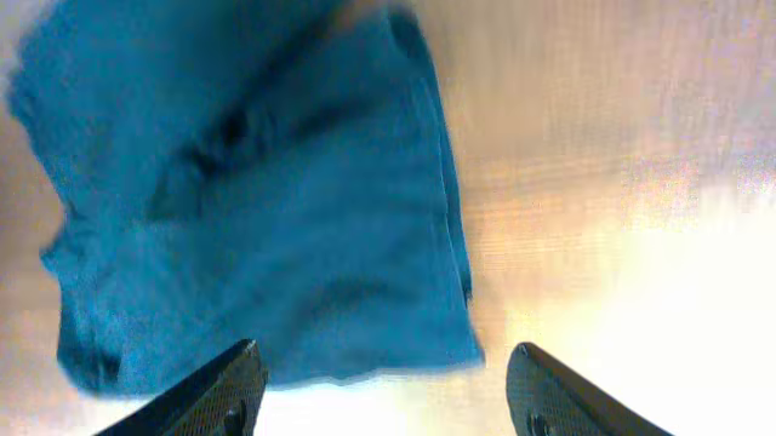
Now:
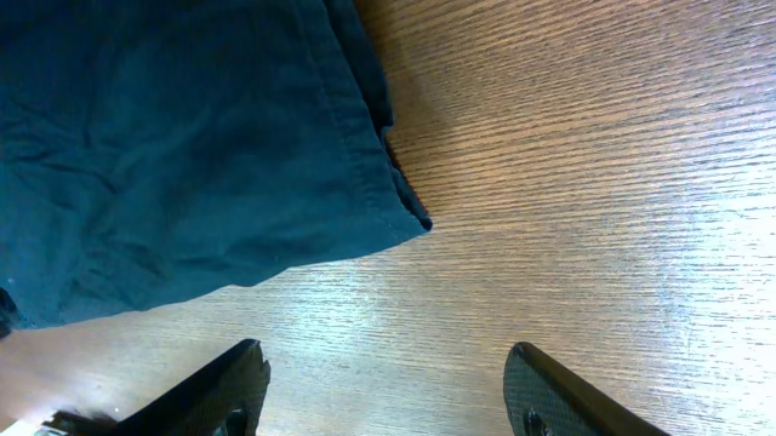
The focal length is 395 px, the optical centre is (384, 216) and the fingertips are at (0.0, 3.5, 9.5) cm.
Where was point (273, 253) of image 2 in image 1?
[369, 361]
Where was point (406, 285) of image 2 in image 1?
[458, 398]
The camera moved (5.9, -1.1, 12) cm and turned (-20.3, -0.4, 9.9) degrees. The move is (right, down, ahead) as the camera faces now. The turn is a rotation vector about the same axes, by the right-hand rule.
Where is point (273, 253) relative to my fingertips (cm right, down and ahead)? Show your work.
Match in image 1: (369, 361)
Lens distortion: small
With the camera's turn undone = (369, 361) rotated by (20.3, 0.4, -9.9) degrees = (385, 216)
Parallax in x = 385 - 273 = 112 px
Pixels from centre = 385 - 384 = 1 px
Depth = (focal length × move right - pixels from centre × move ahead) / parallax = (395 × 5.9 - 1 × 12) / 112 = (2330.5 - 12) / 112 = 2318.5 / 112 = 20.7 cm
Right of the camera = (x - centre x) × depth / focal length = (273 - 384) × 20.7 / 395 = -5.8 cm
Down from the camera = (y - centre y) × depth / focal length = (253 - 216) × 20.7 / 395 = 1.9 cm
From the fingertips = (right, down, depth) - fingertips = (-5.8, 1.9, 20.7) - (0.0, 3.5, 9.5) = (-5.8, -1.6, 11.2) cm
Is that point where the fingertips would close? no
